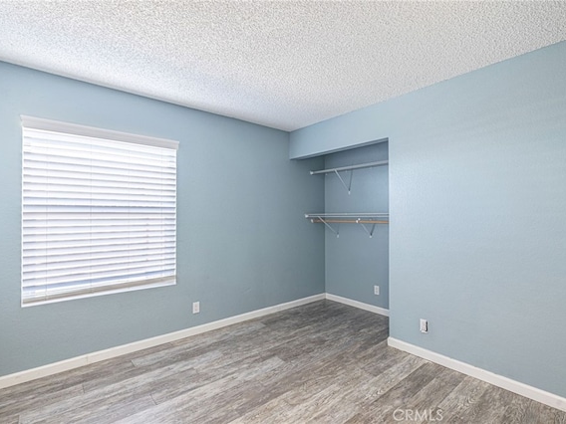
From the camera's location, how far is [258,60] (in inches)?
87.6

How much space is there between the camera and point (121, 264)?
9.27 ft

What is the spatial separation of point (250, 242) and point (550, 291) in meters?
2.86

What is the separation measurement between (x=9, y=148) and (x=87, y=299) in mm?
1330

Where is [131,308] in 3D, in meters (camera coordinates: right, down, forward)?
(-1.44, 0.91, 2.86)

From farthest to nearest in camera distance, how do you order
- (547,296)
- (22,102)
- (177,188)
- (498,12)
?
(177,188) > (22,102) > (547,296) > (498,12)

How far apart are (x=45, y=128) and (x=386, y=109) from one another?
119 inches

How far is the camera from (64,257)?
2532mm

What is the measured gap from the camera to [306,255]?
172 inches

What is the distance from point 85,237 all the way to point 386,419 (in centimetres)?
273

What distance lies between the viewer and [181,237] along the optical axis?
10.5 ft

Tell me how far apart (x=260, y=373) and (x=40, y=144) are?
2572 mm

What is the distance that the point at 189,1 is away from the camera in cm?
161

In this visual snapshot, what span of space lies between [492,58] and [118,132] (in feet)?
10.4

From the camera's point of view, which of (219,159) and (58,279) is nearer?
(58,279)

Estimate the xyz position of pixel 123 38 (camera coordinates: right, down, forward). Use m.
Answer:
(-1.04, -1.13, 1.96)

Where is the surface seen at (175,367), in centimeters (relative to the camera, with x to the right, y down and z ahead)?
(-91, 133, 256)

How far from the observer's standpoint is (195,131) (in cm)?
330

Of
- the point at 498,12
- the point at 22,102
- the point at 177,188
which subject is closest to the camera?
the point at 498,12

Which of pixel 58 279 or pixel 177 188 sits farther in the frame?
pixel 177 188

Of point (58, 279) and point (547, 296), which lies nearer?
point (547, 296)

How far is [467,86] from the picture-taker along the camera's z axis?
94.0 inches

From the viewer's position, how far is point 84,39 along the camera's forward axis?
1.98m
